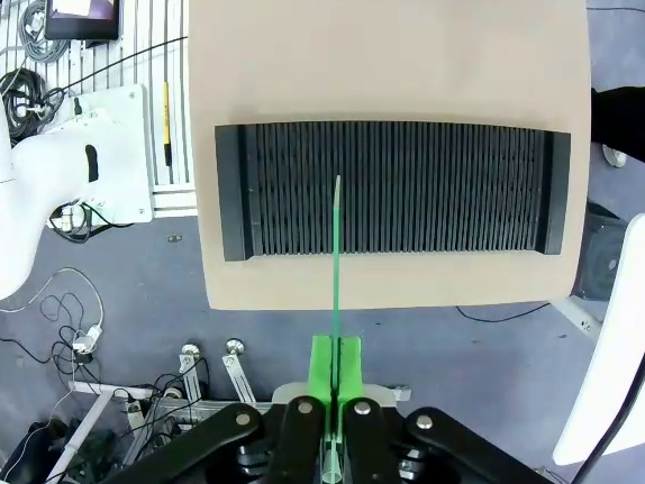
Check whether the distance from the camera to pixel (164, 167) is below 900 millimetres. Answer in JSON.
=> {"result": true}
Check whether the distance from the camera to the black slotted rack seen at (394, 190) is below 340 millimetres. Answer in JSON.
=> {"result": false}
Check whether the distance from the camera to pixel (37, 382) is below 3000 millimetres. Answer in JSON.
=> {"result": true}
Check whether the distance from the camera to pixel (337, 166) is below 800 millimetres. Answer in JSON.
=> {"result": true}
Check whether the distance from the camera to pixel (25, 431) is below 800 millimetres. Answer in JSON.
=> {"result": false}
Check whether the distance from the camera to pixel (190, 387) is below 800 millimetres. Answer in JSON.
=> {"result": false}
